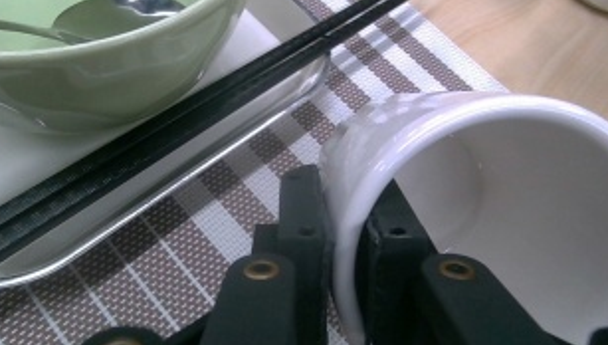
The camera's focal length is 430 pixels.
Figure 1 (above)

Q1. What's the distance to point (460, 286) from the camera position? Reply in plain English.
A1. It's roughly 0.066m from the lens.

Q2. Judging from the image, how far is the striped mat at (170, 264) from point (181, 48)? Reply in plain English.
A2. It comes to 0.069m.

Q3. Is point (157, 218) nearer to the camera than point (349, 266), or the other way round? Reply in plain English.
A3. The nearer one is point (349, 266).

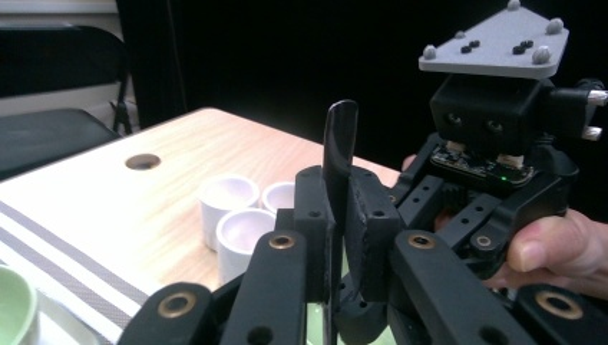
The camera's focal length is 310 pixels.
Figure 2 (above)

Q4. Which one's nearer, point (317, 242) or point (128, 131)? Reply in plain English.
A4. Point (317, 242) is nearer.

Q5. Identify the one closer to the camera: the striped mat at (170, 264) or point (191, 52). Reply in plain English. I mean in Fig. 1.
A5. Point (191, 52), by the look of it.

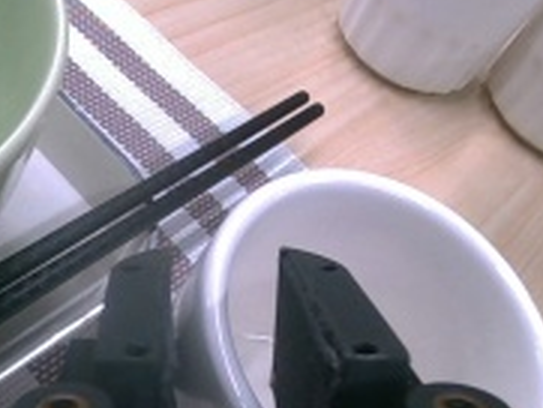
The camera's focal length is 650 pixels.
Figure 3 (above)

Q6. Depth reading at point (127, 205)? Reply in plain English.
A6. It's roughly 0.163m from the lens.

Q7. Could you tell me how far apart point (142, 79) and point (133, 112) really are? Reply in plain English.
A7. My estimate is 0.016m.

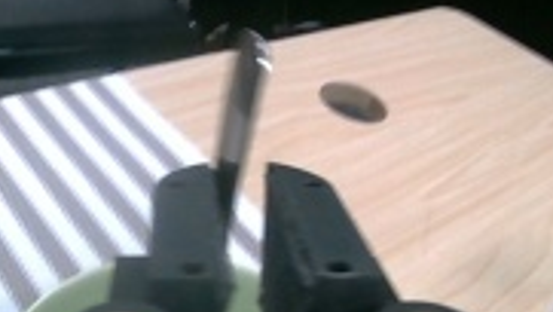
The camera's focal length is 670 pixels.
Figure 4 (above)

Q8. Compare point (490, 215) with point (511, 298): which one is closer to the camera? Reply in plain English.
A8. Point (511, 298), by the look of it.

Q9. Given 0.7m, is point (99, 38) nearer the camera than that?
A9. No.

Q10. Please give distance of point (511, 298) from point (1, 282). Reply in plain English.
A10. ~0.258m

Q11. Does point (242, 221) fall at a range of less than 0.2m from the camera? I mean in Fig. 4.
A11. No.

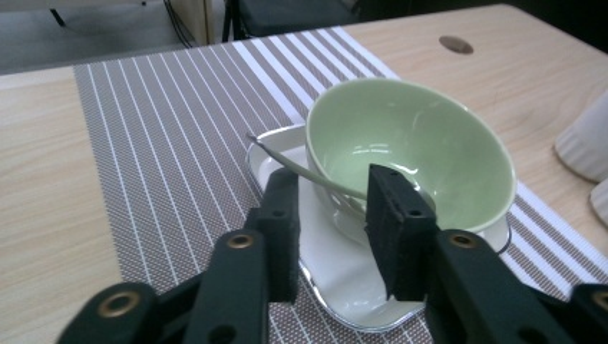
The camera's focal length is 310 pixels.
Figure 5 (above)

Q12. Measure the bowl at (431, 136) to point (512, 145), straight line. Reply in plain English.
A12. My estimate is 0.138m.

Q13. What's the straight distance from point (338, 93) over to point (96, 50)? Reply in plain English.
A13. Around 1.547m.

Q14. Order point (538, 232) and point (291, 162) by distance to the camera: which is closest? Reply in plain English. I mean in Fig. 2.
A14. Going with point (538, 232).

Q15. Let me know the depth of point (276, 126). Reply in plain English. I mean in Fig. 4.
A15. Maybe 0.428m.

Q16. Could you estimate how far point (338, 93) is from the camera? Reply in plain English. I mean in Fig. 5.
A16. 0.202m.

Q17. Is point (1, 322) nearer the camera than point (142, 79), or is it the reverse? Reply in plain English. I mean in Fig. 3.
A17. That's point (1, 322).

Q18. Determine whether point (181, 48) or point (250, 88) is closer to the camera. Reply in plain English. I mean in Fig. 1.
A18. It's point (181, 48).

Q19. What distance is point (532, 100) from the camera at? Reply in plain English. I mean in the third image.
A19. Somewhere near 0.273m.

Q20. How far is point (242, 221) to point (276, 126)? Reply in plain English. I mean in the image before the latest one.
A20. roughly 0.098m

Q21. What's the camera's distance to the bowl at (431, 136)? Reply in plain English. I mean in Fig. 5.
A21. Close to 0.224m.

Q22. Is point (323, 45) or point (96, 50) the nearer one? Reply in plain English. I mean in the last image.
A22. Point (323, 45) sits closer.

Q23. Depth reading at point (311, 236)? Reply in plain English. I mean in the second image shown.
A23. 0.077m, roughly.

